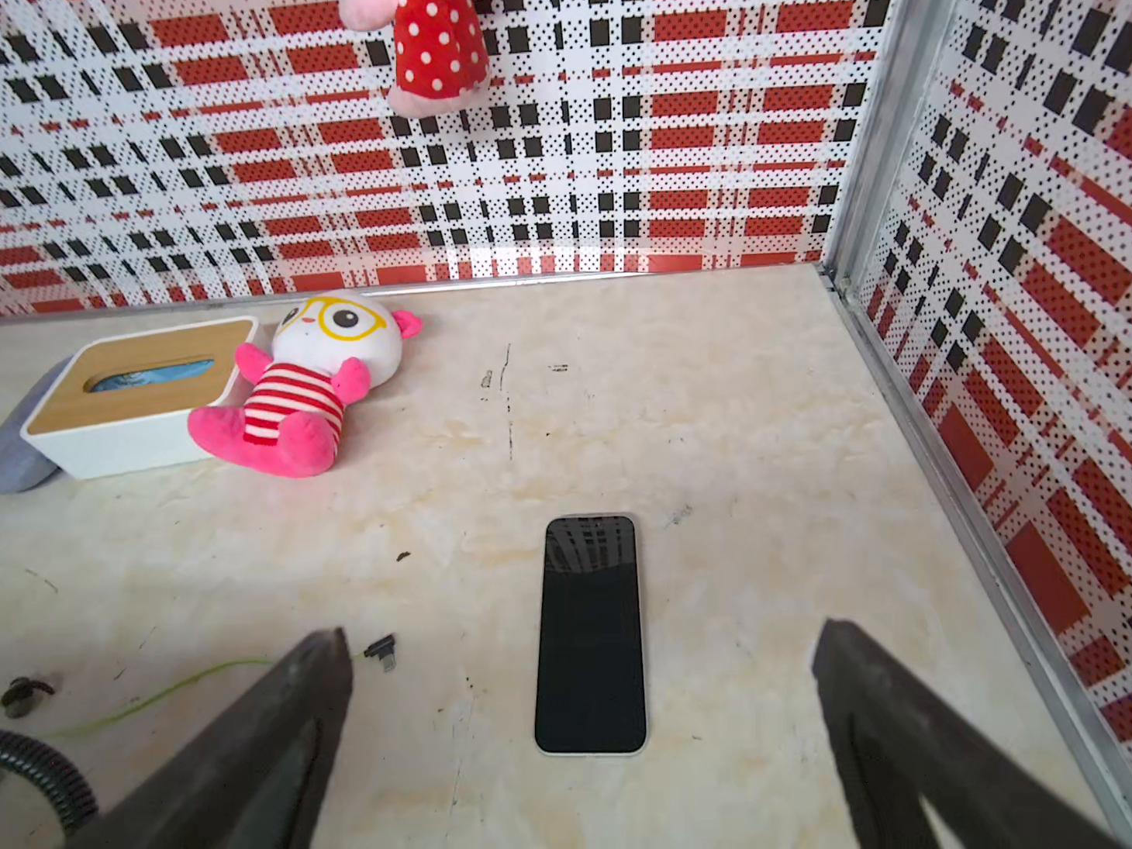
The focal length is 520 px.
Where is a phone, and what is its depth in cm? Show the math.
Position in the image: (588, 695)
Edges: (540, 635), (641, 635)
Size in pixels = 641 - 540 = 101 px
Physical size ~ 7.0 cm
Depth = focal length * physical size / size in pixels = 520 * 7.0 / 101 = 36.0 cm
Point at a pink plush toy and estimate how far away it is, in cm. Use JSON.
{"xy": [335, 346], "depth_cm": 47.7}
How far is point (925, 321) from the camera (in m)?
0.52
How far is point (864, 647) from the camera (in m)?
0.08
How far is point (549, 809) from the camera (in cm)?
30.2
